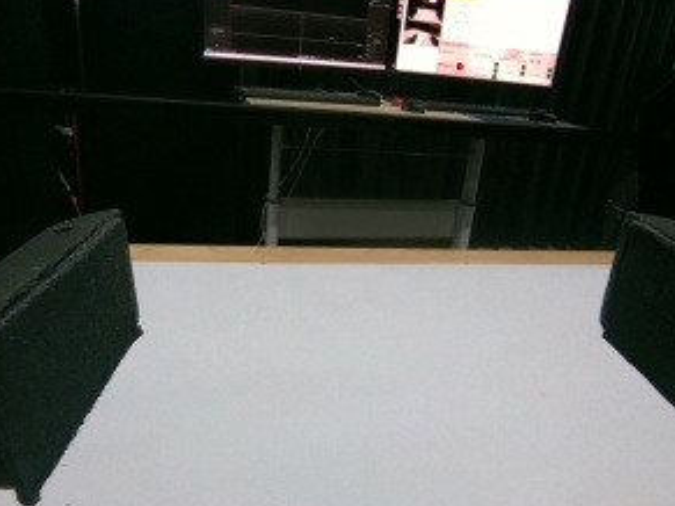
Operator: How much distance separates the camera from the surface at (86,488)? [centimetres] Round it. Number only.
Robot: 21
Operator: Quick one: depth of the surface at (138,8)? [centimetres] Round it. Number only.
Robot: 180
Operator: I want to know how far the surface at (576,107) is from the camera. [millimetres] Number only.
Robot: 2281
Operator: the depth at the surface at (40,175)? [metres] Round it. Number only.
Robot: 1.39
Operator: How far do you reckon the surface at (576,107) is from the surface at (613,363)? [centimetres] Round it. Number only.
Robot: 224
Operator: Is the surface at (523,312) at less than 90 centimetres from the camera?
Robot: Yes
